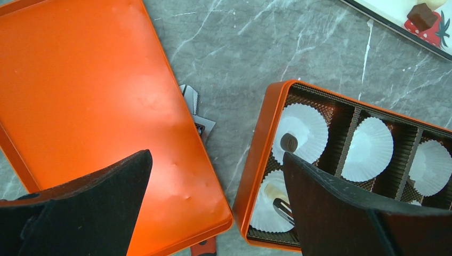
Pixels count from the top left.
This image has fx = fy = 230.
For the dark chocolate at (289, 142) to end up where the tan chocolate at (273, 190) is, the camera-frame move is 2.4 cm left, 6.3 cm down and 0.9 cm back.
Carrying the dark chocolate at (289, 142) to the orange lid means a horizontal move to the left in the frame.
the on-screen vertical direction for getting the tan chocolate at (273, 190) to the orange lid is up
